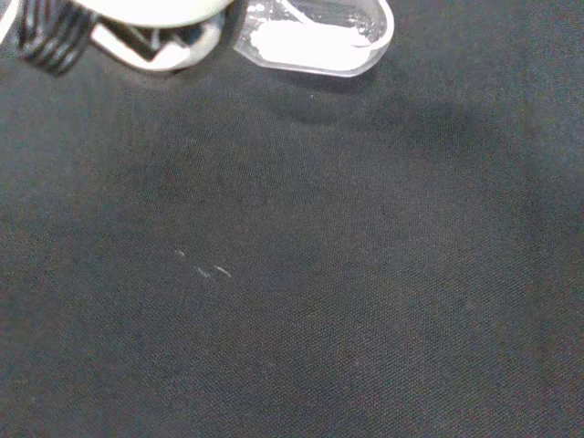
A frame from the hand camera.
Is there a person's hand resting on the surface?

No, there isn't.

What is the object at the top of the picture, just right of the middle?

It is a clear, see-through plastic piece, like a small scoop or container, with something white showing in it.

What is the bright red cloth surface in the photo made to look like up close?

The surface isn't red; it is dark grey or black, with a fine woven texture.

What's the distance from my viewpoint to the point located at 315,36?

21.1 cm

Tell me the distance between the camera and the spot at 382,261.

17.5 cm

